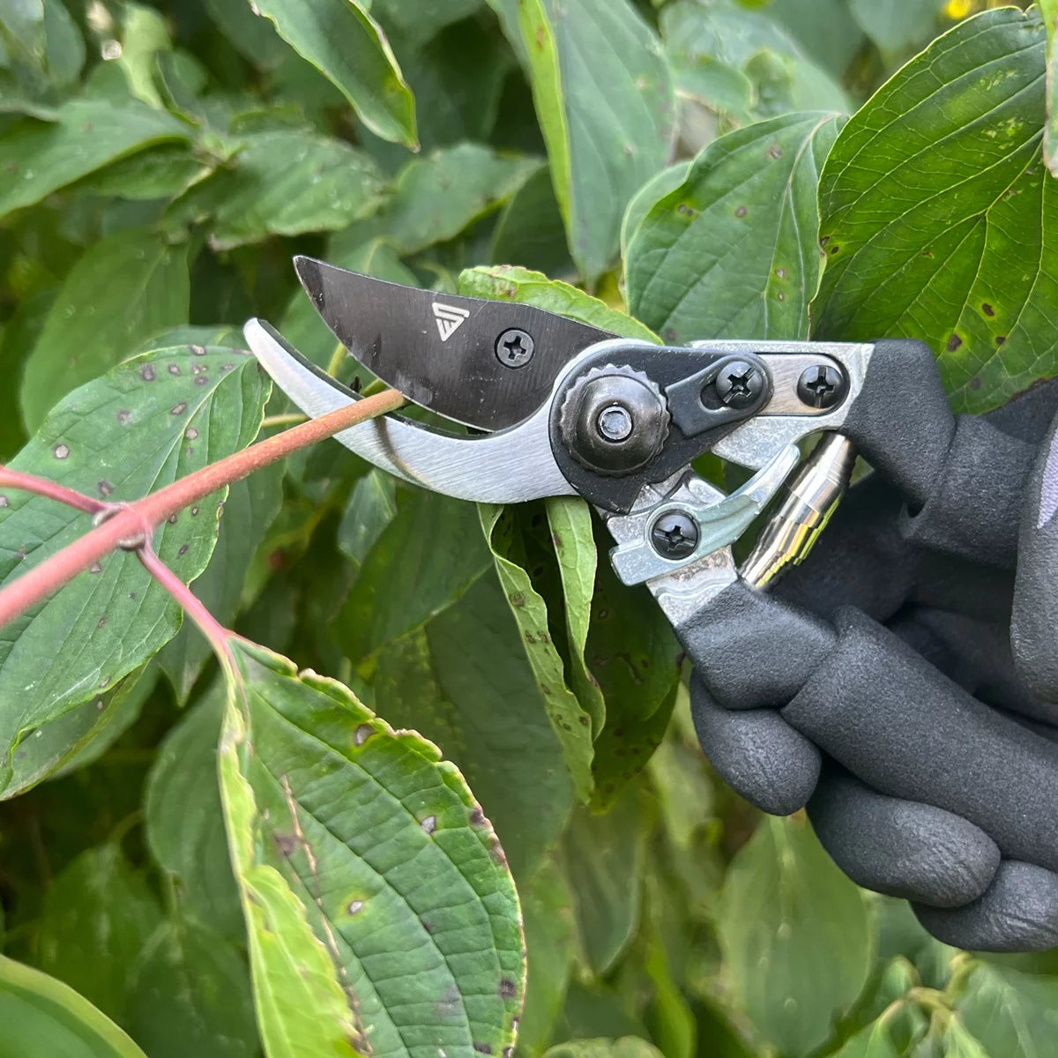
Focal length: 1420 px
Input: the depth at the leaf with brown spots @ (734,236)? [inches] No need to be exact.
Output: 12 inches
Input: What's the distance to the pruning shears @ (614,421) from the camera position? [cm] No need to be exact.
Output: 26 centimetres
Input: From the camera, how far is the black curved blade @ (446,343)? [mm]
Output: 271 millimetres
